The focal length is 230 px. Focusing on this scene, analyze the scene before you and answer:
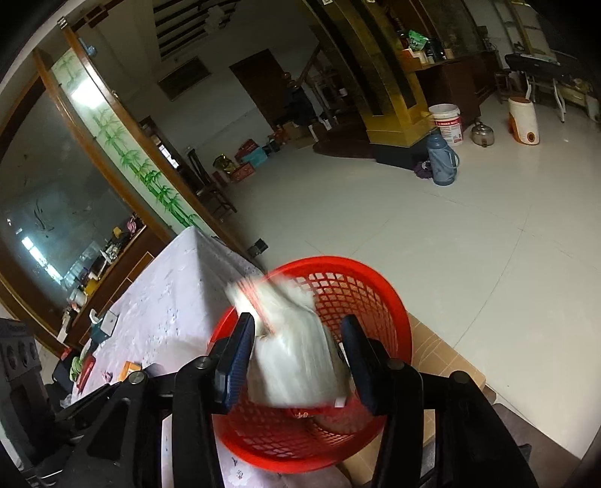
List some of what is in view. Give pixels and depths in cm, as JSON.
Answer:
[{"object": "cardboard box", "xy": [443, 357], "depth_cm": 25.2}]

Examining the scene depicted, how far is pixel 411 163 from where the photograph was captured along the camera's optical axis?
61.92 inches

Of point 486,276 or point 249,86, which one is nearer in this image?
point 486,276

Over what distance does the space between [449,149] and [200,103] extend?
4290 millimetres

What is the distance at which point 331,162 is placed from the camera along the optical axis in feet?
8.031

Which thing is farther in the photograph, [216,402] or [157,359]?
[157,359]

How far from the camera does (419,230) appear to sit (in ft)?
3.965

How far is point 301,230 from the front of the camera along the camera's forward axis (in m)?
1.825

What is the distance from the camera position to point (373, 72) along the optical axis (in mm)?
1147

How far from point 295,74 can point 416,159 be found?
3885mm

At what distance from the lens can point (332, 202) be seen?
186.3 centimetres

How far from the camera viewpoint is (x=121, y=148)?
0.904 meters

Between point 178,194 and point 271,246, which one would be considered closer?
point 178,194

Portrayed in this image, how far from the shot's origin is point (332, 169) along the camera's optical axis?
2323 mm

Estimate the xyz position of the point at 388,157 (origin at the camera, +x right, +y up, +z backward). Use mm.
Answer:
(804, 884, -1746)

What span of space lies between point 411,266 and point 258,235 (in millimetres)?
1433

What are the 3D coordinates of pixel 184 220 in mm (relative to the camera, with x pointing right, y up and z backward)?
(-674, 231, -1271)

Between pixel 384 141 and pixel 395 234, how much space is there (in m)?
0.922
